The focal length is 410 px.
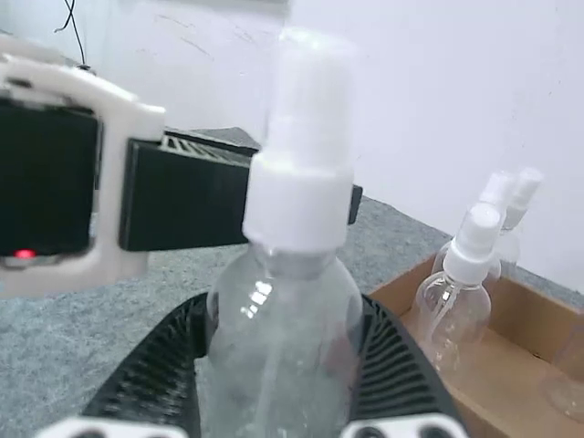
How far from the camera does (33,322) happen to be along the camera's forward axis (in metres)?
0.32

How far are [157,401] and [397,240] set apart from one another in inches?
16.89

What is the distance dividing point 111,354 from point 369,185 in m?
0.40

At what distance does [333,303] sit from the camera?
0.10 meters

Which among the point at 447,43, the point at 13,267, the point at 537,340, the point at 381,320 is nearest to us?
the point at 13,267

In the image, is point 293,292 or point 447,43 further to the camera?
point 447,43

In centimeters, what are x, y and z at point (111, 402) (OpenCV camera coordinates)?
(-3.7, 3.5, 8.0)

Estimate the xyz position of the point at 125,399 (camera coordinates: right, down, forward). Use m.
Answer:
(-0.035, 0.035, 0.081)

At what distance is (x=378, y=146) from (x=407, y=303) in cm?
26.2

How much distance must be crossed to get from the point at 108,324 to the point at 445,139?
40.8 cm

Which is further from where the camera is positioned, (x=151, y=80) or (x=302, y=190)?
(x=151, y=80)

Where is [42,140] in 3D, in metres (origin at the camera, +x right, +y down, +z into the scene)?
(-0.047, -0.014, 0.075)

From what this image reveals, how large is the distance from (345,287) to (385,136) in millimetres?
475

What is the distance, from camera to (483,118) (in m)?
0.46

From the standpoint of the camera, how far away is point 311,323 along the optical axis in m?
0.10

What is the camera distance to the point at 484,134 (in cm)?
46.2

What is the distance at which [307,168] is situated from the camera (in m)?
0.08

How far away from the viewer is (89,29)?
3.381ft

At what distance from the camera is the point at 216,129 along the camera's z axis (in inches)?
29.61

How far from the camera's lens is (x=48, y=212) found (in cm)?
8.0

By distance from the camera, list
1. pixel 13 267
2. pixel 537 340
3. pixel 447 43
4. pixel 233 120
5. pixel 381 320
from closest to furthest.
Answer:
pixel 13 267 < pixel 381 320 < pixel 537 340 < pixel 447 43 < pixel 233 120

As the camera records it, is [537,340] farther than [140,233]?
Yes

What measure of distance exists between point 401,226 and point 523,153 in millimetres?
158
